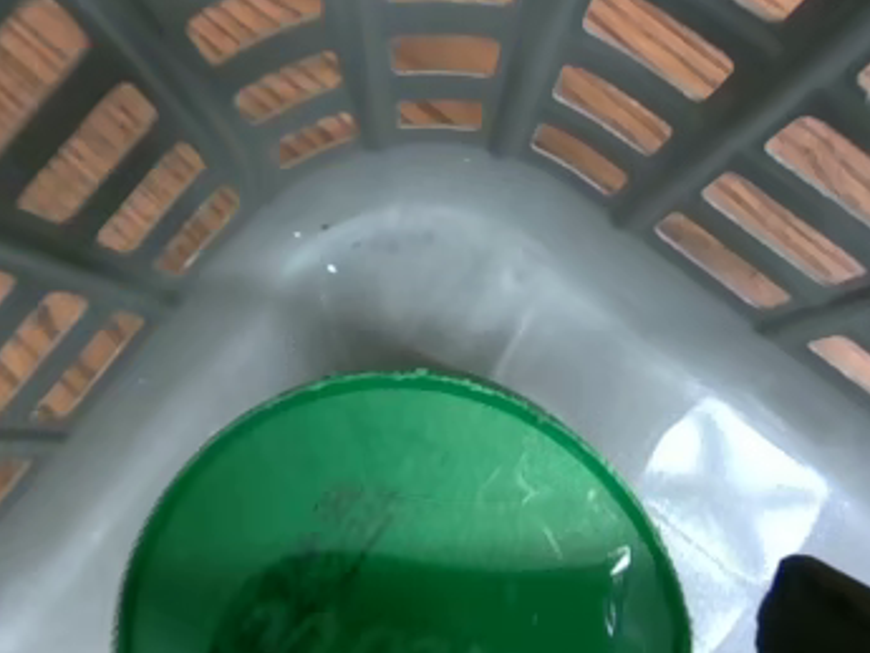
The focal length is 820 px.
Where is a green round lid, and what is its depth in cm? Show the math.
Position in the image: (402, 591)
Edge pixels: (132, 563), (669, 563)
Apparent size = 669 − 132 = 537 px
Real size ≈ 5.9 cm
Distance from the camera = focal length × real size / apparent size = 820 × 5.9 / 537 = 9.0 cm
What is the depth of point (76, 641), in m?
0.182
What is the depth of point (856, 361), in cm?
14.8
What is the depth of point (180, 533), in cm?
9.2
